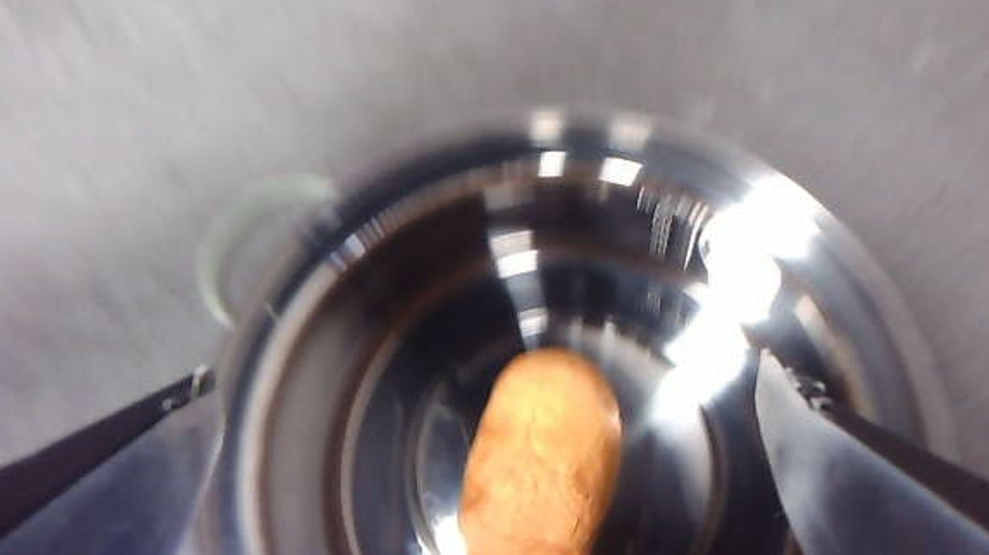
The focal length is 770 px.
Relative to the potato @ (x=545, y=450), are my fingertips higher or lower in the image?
higher

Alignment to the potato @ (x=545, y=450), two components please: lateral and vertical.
right: 1.8 centimetres and down: 9.7 centimetres

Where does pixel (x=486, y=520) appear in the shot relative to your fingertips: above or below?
below

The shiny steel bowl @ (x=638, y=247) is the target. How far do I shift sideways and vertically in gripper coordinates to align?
right: 6.0 centimetres and down: 4.8 centimetres

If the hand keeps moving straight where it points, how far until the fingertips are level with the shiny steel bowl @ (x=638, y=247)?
about 18.6 centimetres

